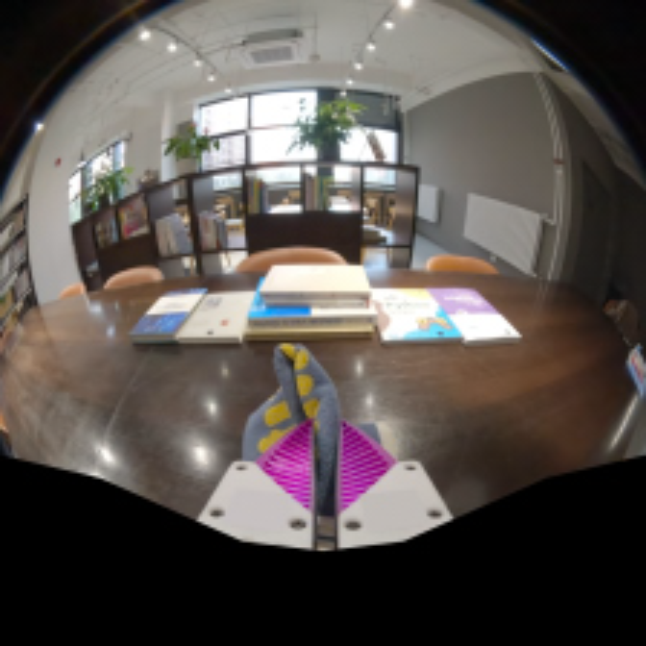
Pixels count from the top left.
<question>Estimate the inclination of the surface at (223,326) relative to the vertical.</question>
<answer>about 90 degrees</answer>
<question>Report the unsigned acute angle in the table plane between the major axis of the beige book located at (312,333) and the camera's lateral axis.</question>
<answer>about 3 degrees</answer>
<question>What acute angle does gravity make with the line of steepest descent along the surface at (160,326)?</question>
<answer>about 89 degrees</answer>
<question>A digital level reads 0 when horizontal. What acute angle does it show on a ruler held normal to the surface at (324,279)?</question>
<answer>about 88 degrees</answer>
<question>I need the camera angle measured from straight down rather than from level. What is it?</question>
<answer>about 57 degrees</answer>
